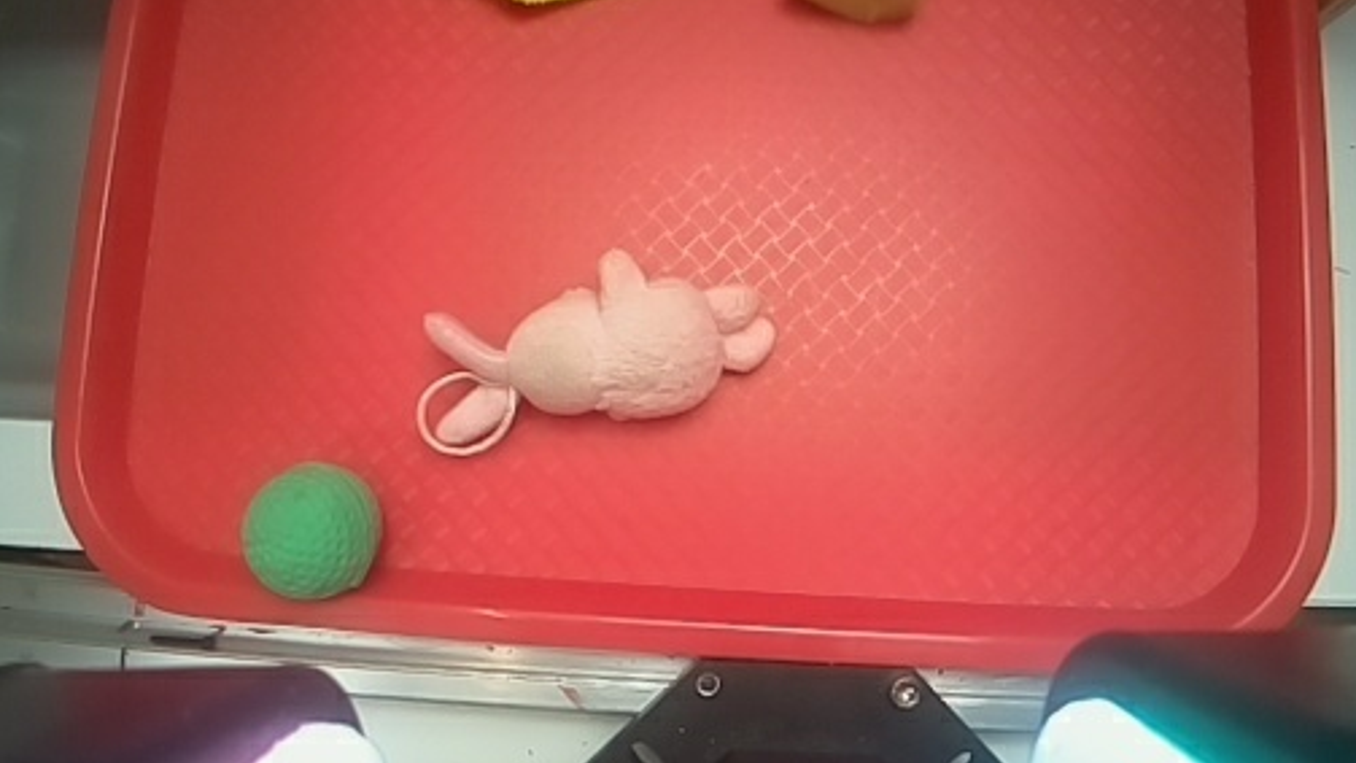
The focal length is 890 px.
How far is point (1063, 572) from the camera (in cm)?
30.2
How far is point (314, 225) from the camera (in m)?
0.317
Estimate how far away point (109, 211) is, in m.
0.305
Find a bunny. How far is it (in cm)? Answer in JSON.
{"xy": [637, 349], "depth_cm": 28.4}
